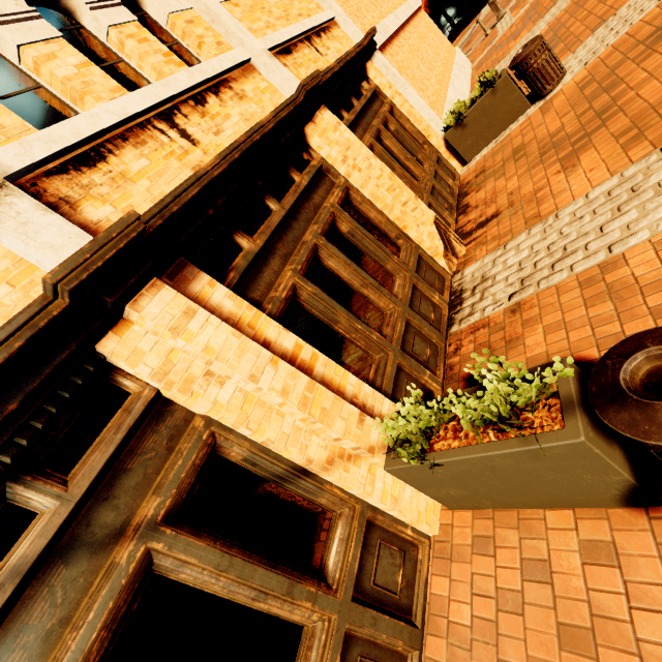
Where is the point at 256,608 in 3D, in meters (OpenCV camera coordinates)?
(-0.49, 1.80, 2.15)

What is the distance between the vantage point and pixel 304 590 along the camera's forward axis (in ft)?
7.40

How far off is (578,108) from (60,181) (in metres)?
6.95

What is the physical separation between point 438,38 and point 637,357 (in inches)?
646

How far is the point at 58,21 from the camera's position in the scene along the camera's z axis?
305 cm

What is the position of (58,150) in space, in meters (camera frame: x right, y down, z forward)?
(-1.89, -1.25, 2.29)

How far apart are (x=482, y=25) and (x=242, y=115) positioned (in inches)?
713

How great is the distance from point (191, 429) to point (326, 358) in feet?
4.12

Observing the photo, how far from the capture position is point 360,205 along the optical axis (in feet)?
16.0

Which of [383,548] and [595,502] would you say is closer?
[595,502]

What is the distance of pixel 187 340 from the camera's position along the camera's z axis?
7.20ft

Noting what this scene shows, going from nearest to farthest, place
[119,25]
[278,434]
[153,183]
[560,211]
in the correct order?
[278,434]
[153,183]
[119,25]
[560,211]

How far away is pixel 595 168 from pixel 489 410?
13.1 feet

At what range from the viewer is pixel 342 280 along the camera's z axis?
13.3ft

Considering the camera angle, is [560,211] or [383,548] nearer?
[383,548]

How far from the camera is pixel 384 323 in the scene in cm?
412

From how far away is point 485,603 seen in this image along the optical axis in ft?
7.72

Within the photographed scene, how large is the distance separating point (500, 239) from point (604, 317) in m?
2.33

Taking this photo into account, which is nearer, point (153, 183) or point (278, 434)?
point (278, 434)

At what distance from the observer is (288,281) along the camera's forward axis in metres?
3.32

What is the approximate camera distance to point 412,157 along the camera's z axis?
6.58 metres

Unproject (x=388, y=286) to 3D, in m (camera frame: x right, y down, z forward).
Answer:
(0.79, -0.62, 4.57)

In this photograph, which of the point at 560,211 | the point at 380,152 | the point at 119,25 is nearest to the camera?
the point at 119,25
